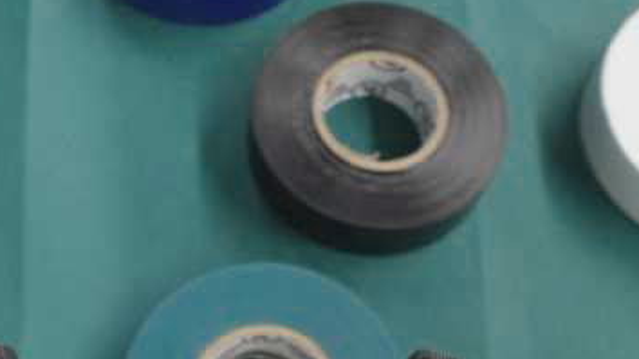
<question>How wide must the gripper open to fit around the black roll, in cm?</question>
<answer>Roughly 7 cm.</answer>
